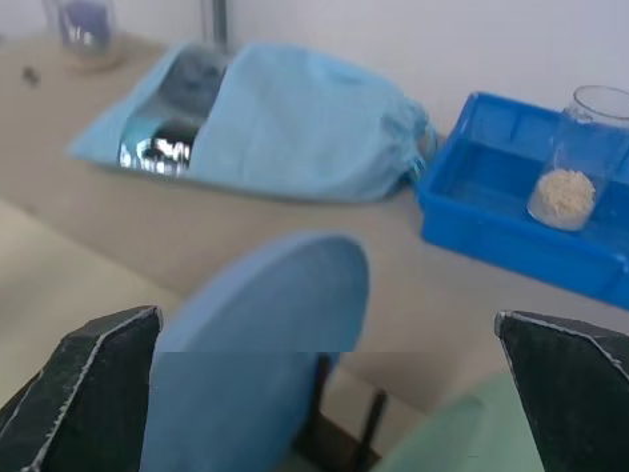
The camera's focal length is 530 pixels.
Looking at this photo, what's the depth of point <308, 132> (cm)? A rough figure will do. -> Close to 58 cm.
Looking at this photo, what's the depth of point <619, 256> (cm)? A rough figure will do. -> Close to 43 cm.
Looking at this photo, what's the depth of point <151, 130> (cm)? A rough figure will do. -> Close to 57 cm.
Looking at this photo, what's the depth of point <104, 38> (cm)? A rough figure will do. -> Close to 75 cm.
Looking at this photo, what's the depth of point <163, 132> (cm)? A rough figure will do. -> Close to 57 cm.
